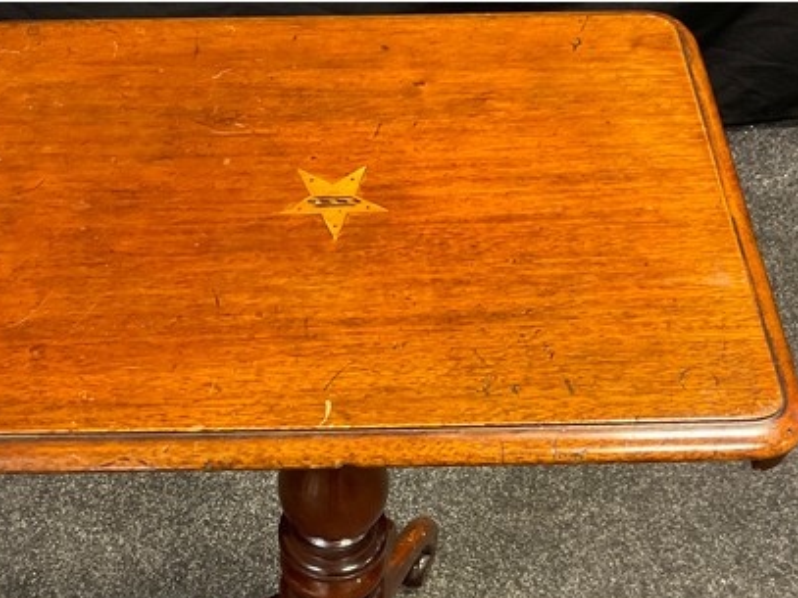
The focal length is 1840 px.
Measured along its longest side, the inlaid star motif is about 0.07 metres.
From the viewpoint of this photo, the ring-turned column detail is 1.40 metres away.
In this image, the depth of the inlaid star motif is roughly 1.22 metres.
